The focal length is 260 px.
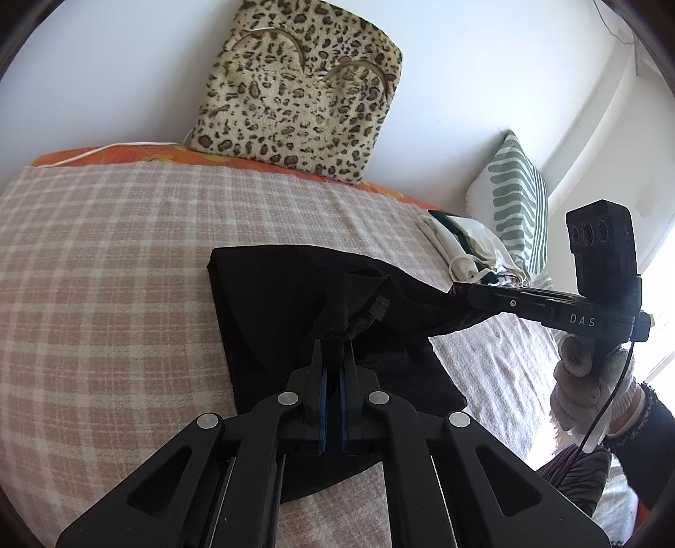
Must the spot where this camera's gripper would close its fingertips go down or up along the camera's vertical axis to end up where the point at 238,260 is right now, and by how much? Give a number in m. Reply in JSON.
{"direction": "up", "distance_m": 0.052}

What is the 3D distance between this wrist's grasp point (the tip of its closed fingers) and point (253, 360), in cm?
6.8

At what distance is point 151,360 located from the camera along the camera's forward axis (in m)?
0.137

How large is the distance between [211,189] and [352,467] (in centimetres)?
32.2

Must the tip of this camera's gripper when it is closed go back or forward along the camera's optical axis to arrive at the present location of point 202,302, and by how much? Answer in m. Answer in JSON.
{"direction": "forward", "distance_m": 0.055}

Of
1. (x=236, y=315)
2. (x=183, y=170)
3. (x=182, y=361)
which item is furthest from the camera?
(x=183, y=170)

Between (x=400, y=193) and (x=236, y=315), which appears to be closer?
(x=236, y=315)

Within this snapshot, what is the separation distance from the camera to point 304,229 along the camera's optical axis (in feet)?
1.012

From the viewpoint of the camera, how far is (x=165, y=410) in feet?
0.398

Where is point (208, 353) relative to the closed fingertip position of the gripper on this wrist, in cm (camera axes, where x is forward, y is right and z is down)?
(3.1, -8.7, 1.7)

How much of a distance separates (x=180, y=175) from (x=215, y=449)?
328 mm

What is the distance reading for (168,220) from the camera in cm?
22.1

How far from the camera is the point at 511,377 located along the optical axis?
0.300 metres

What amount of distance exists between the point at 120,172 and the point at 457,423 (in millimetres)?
398

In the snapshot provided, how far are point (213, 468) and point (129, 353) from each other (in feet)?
0.432

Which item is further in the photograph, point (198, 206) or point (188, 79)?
point (188, 79)

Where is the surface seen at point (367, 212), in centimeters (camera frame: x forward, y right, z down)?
(41.9, 5.8, -11.2)

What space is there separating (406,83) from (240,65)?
1.209 feet

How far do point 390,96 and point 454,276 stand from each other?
358 mm

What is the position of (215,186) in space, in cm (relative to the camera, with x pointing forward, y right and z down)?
(29.1, -14.9, -11.9)

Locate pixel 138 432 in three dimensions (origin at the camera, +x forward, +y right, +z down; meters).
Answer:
(0.102, -0.116, 0.091)

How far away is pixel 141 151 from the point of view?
281 mm

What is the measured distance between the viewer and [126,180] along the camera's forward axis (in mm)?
227

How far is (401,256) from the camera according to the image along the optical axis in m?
0.369

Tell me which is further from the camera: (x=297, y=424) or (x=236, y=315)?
(x=236, y=315)

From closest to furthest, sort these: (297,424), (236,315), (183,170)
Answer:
(297,424) < (236,315) < (183,170)

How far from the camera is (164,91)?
0.941 feet
